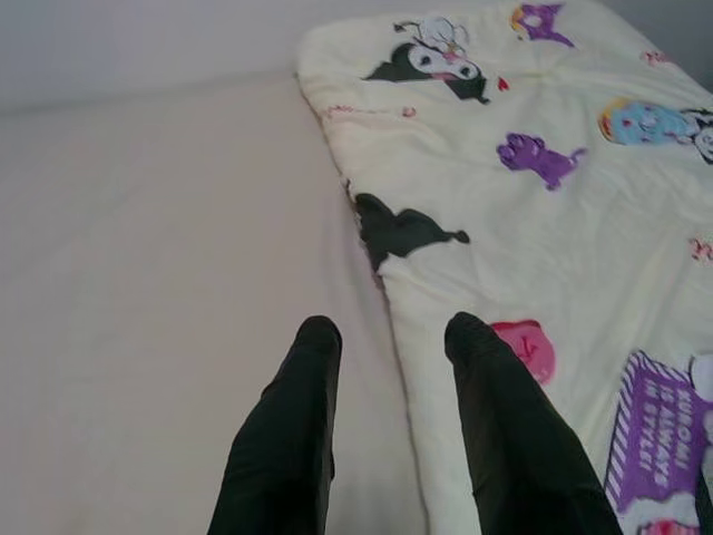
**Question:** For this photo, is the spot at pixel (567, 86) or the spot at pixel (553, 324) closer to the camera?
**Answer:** The spot at pixel (553, 324).

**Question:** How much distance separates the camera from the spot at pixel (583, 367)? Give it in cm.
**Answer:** 39.3 cm.

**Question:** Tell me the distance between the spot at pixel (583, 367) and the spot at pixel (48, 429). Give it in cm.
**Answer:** 50.4 cm.

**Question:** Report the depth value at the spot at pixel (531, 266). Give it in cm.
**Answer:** 47.3 cm.

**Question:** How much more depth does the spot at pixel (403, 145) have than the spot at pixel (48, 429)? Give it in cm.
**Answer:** 16.6 cm.

